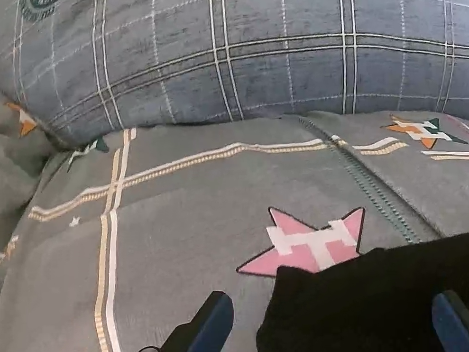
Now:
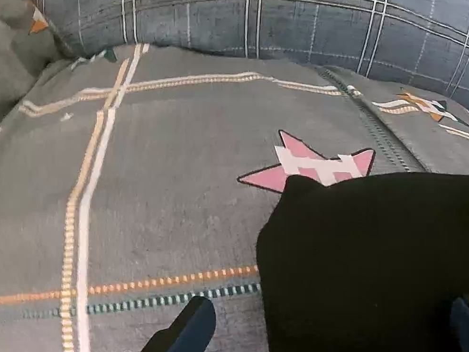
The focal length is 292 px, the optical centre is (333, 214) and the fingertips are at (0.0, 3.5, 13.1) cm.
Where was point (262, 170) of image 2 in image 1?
[257, 256]
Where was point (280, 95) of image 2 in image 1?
[266, 165]
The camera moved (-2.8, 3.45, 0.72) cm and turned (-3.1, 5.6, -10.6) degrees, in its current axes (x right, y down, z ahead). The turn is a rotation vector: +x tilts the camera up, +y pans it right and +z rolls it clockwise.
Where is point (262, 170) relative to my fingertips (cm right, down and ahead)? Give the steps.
In image 1: (257, 256)
Lens distortion: small
Corrected for the turn = (257, 256) rotated by (3.1, -5.6, 10.6) degrees = (221, 223)
Shift in y = 223 - 170 = 53 px
Pixels from centre = 223 - 214 = 9 px
Depth = (focal length * move down - pixels from centre * move ahead) / shift = (292 * 3.45 - 9 * 0.72) / 53 = (1007.4 - 6.48) / 53 = 1000.92 / 53 = 18.9 cm
Right of the camera = (x - centre x) * depth / focal length = (262 - 333) * 18.9 / 292 = -4.6 cm
Down from the camera = (y - centre y) * depth / focal length = (170 - 214) * 18.9 / 292 = -2.8 cm
Offset = (right, down, depth) - fingertips = (-4.6, -2.8, 18.9) - (0.0, 3.5, 13.1) = (-4.6, -6.3, 5.8) cm
Between the fingers? no
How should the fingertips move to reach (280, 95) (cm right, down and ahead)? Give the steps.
In image 1: (266, 165)
Lens distortion: too large to triangulate
Depth by eye ≈ 24.3 cm
Right of the camera ≈ -4.7 cm
Down from the camera ≈ -10.7 cm
Offset = (right, down, depth) - fingertips = (-4.7, -10.7, 24.3) - (0.0, 3.5, 13.1) = (-4.7, -14.2, 11.2) cm
Between the fingers? no
